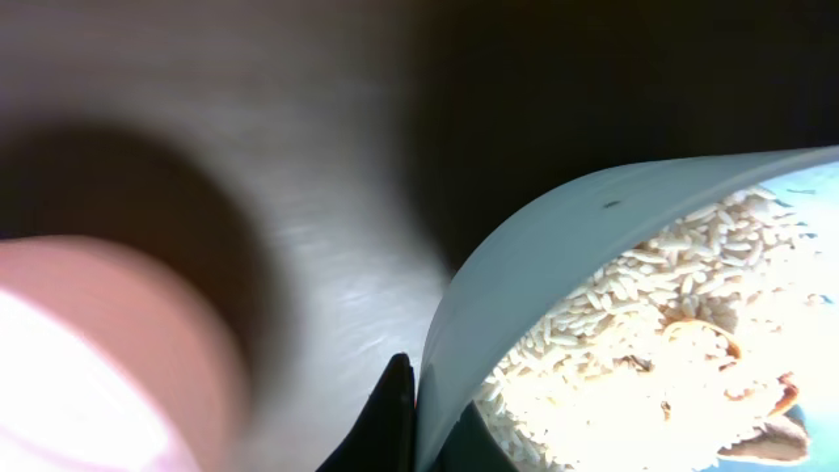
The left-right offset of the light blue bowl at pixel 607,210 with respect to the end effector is 3.4 cm to the right.
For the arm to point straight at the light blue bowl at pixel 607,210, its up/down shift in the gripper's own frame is 4.4 cm up.
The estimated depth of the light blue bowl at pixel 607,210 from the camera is 7.4 cm.
